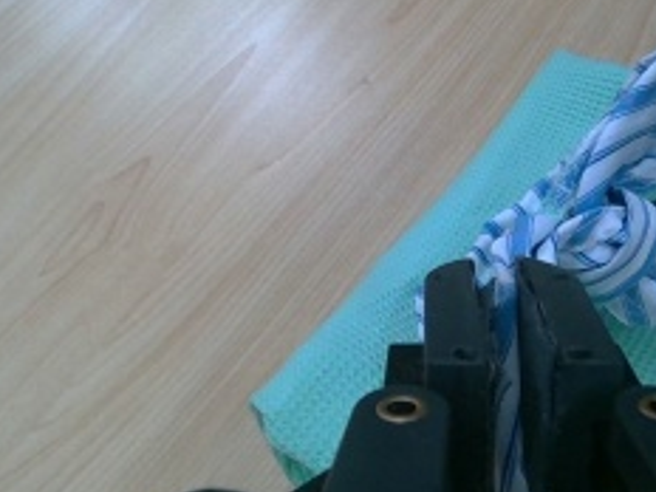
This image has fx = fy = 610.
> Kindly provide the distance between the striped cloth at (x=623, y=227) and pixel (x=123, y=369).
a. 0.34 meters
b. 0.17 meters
b
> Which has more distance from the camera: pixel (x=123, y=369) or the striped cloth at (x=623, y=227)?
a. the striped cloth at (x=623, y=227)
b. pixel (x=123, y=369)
b
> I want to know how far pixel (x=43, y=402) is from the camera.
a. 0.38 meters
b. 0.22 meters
b
